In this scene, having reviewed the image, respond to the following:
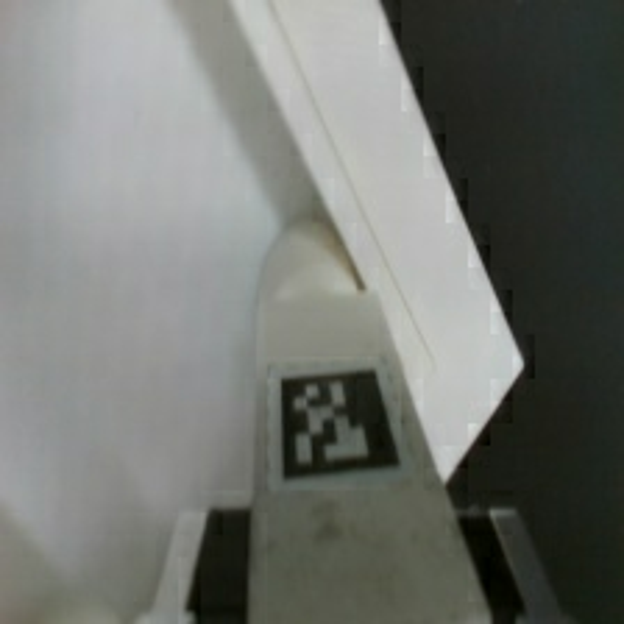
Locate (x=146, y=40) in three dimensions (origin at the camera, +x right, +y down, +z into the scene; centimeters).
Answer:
(-5.0, -4.4, 13.0)

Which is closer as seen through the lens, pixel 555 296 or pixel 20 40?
pixel 20 40

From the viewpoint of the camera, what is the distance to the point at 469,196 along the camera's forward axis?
0.154 m

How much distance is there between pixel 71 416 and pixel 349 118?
111 millimetres

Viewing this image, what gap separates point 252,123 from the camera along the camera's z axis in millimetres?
138

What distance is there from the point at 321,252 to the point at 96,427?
0.287 feet

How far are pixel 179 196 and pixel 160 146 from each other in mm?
10

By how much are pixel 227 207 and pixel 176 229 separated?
1.7 centimetres

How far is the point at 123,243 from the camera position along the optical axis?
0.464ft

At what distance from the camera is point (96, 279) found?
14.3cm

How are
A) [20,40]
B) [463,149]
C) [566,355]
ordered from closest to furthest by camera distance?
1. [20,40]
2. [463,149]
3. [566,355]

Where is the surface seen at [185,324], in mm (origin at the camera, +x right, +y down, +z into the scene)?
(-44, 3, 149)

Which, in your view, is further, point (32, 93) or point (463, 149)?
point (463, 149)

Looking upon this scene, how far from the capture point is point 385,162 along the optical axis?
0.119m

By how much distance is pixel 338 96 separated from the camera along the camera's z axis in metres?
0.114

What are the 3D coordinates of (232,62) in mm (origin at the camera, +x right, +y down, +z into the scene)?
(-25, -42, 134)

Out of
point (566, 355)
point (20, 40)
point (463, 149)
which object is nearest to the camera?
point (20, 40)

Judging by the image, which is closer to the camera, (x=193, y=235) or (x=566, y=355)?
(x=193, y=235)

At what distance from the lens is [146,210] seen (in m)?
0.140

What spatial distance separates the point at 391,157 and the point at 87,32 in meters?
0.090

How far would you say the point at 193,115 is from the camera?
5.34 inches

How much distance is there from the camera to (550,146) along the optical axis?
6.05 inches

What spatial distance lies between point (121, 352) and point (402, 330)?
0.093m
